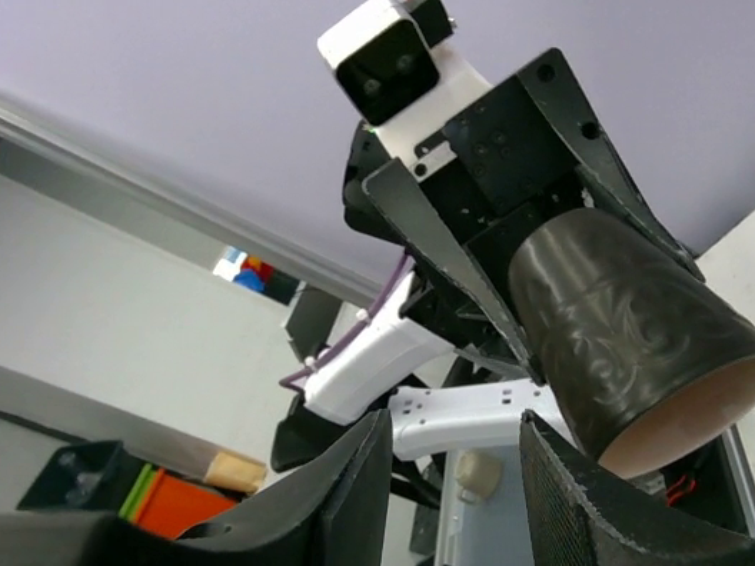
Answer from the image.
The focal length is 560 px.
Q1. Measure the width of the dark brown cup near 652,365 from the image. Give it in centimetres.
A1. About 5.9 cm.

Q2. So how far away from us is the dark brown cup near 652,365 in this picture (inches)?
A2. About 5.9 in.

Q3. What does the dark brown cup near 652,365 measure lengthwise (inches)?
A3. About 3.7 in.

